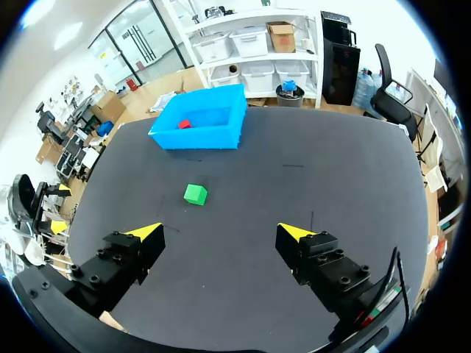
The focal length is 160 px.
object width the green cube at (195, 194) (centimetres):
4
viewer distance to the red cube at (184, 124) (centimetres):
39
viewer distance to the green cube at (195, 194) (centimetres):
27
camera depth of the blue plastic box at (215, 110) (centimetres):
43
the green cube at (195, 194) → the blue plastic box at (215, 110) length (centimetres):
27
